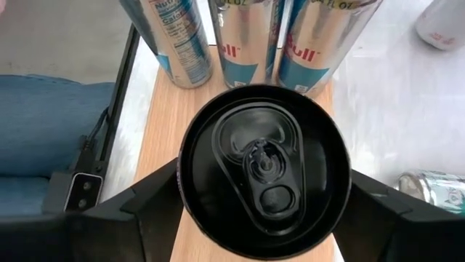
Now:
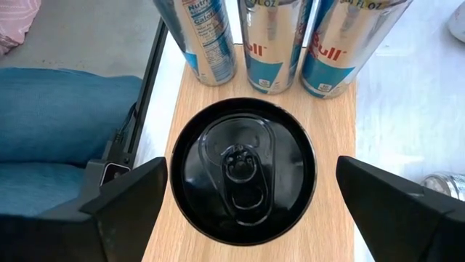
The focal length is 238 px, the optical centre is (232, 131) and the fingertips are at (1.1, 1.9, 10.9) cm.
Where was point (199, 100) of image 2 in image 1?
[174, 104]
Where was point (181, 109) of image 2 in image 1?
[155, 113]
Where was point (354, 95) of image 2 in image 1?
[330, 96]
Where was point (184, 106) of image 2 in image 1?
[159, 110]
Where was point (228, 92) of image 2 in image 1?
[204, 94]
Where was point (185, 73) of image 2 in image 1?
[159, 76]
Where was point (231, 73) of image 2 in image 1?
[207, 75]
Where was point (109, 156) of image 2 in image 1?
[77, 166]
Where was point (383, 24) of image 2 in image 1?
[355, 24]
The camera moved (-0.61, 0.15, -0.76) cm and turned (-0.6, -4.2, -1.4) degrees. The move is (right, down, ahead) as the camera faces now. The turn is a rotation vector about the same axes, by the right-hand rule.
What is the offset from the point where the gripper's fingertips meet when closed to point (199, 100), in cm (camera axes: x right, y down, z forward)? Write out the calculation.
Match in image 1: (174, 104)
Lens distortion: small
With the camera's turn undone = (174, 104) rotated by (0.6, 4.2, 1.4) degrees = (193, 101)
Shift in x = 193 - 199 = -6 px, too small to triangulate
Depth by eye ≈ 26.7 cm
Right of the camera = (x - centre x) · depth / focal length = (199 - 232) · 26.7 / 238 = -3.7 cm
Down from the camera = (y - centre y) · depth / focal length = (100 - 131) · 26.7 / 238 = -3.5 cm
Offset = (right, down, depth) - fingertips = (-3.7, -3.5, 26.7) - (1.1, 1.9, 10.9) = (-4.8, -5.4, 15.8) cm
Between the fingers? no
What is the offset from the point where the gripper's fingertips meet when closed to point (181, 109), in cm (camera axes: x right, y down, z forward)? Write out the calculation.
Match in image 1: (155, 113)
Lens distortion: small
With the camera's turn undone = (155, 113) rotated by (0.6, 4.2, 1.4) degrees = (174, 109)
Shift in x = 174 - 181 = -7 px, too small to triangulate
Depth by eye ≈ 26.6 cm
Right of the camera = (x - centre x) · depth / focal length = (181 - 232) · 26.6 / 238 = -5.7 cm
Down from the camera = (y - centre y) · depth / focal length = (109 - 131) · 26.6 / 238 = -2.5 cm
Offset = (right, down, depth) - fingertips = (-5.7, -2.5, 26.6) - (1.1, 1.9, 10.9) = (-6.8, -4.4, 15.7) cm
Between the fingers? no
